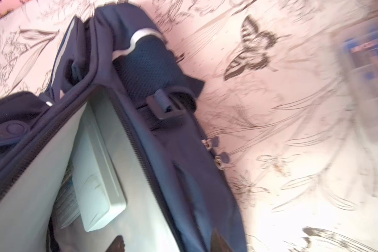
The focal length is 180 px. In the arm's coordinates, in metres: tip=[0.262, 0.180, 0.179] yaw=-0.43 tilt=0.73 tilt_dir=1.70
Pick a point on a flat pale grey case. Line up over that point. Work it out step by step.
Flat pale grey case: pixel (97, 182)
Where the gripper would land: (217, 198)
Gap right in the picture: about -0.119 m
Gap up in the picture: about 0.025 m
Picture right, in the arm's axes = (cos(yaw), sin(yaw)) = (cos(-0.43), sin(-0.43)) = (0.909, -0.417)
Picture up, in the arm's axes = (-sin(yaw), cos(yaw)) = (0.417, 0.909)
Move = gap right * picture right + gap up * picture up = -0.119 * (0.909, -0.417) + 0.025 * (0.417, 0.909) = (-0.098, 0.072) m
New position = tip + move = (0.262, 0.180) + (-0.098, 0.072) = (0.164, 0.252) m
Distance to move = sqrt((-0.098)^2 + 0.072^2) = 0.122 m
Lined up already (within 0.02 m)? 0.122 >= 0.02, so no
